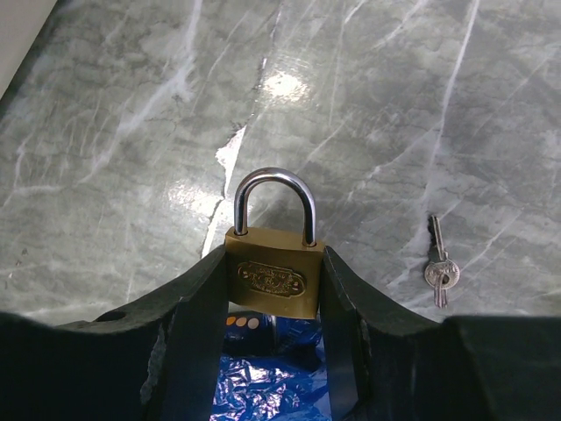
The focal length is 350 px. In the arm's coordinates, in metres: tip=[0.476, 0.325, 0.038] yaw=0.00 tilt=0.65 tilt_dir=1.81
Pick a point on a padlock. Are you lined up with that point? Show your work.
Padlock: pixel (273, 282)
Where the gripper would land, going straight down: (274, 251)
Error right in the picture ≈ 0.004 m
Error up in the picture ≈ -0.005 m
Picture right, in the arm's axes = (cos(yaw), sin(yaw)) = (cos(0.00), sin(0.00)) = (1.000, 0.000)
Picture up, in the arm's axes = (-sin(yaw), cos(yaw)) = (0.000, 1.000)
Move = error right · picture right + error up · picture up = 0.004 · (1.000, 0.000) + (-0.005) · (0.000, 1.000) = (0.004, -0.005) m
Target = tip + move = (0.476, 0.325) + (0.004, -0.005) = (0.480, 0.320) m
Length of the move = √(0.004² + (-0.005)²) = 0.006 m
Lined up (within 0.02 m)? 0.006 < 0.02, so yes
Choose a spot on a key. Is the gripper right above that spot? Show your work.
Key: pixel (439, 271)
Where the gripper would land, going straight down: (274, 251)
Error right in the picture ≈ 0.073 m
Error up in the picture ≈ -0.012 m
Picture right, in the arm's axes = (cos(yaw), sin(yaw)) = (cos(0.00), sin(0.00)) = (1.000, 0.000)
Picture up, in the arm's axes = (-sin(yaw), cos(yaw)) = (0.000, 1.000)
Move = error right · picture right + error up · picture up = 0.073 · (1.000, 0.000) + (-0.012) · (0.000, 1.000) = (0.073, -0.012) m
Target = tip + move = (0.476, 0.325) + (0.073, -0.012) = (0.549, 0.313) m
Length of the move = √(0.073² + (-0.012)²) = 0.074 m
Lined up (within 0.02 m)? 0.074 ≥ 0.02, so no
